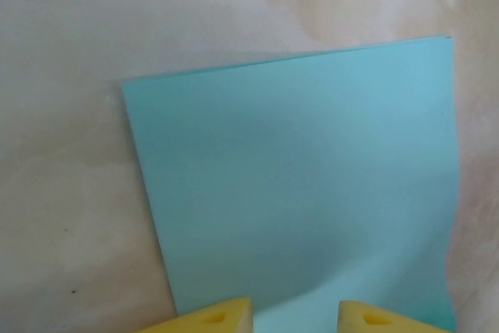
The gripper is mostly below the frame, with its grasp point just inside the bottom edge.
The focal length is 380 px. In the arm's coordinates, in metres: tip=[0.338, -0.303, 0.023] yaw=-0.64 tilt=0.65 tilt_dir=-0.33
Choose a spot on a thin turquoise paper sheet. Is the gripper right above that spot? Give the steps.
Thin turquoise paper sheet: pixel (300, 174)
Spot straight below the gripper: (281, 305)
Error right in the image ≈ 0.006 m
Error up in the image ≈ 0.034 m
Image right, in the arm's axes = (cos(yaw), sin(yaw)) = (cos(-0.64), sin(-0.64)) = (0.802, -0.597)
Image up, in the arm's axes = (-sin(yaw), cos(yaw)) = (0.597, 0.802)
Move = error right × image right + error up × image up = 0.006 × (0.802, -0.597) + 0.034 × (0.597, 0.802) = (0.025, 0.024) m
Goal = tip + move = (0.338, -0.303) + (0.025, 0.024) = (0.363, -0.279) m
Distance to move = √(0.025² + 0.024²) = 0.035 m
Lined up (within 0.02 m)? 0.035 ≥ 0.02, so no
